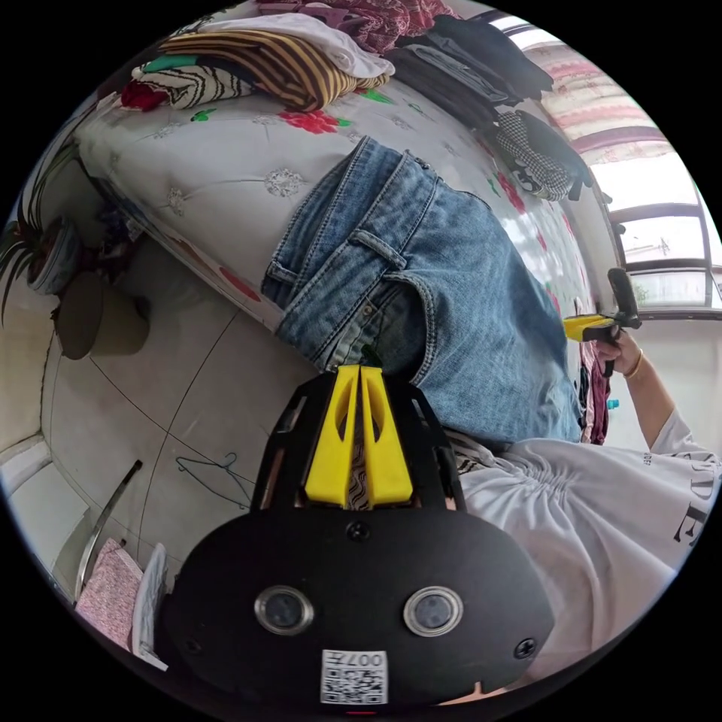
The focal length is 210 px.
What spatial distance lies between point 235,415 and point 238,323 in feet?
1.28

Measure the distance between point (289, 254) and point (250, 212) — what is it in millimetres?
52

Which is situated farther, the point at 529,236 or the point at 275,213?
the point at 529,236

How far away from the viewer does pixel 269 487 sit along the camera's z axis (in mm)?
60

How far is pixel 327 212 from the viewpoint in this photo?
14.2cm

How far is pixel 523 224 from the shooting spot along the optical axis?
36.2cm

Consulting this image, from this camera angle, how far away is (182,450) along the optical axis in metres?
0.69

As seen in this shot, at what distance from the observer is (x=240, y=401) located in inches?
31.68

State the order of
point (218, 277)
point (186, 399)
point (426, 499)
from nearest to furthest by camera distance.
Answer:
point (426, 499) → point (218, 277) → point (186, 399)

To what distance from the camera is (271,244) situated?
14.7 cm

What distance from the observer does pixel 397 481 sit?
0.06 m

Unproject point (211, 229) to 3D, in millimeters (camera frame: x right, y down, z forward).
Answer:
(-140, -126, 137)

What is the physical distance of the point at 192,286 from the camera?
2.294ft

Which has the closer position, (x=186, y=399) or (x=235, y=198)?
(x=235, y=198)

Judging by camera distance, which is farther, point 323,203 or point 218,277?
point 218,277

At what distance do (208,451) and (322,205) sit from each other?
102.2 cm

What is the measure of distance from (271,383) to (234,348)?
0.715 feet

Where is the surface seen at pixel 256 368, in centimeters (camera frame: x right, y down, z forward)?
(-46.0, 0.4, 83.1)

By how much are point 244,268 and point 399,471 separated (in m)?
0.21

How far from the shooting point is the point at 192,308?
708mm

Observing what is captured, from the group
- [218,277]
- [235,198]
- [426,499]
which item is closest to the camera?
[426,499]

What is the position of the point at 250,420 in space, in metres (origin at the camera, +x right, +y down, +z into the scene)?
(-0.497, 0.231, 0.819)

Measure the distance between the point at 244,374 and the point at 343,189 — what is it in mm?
852
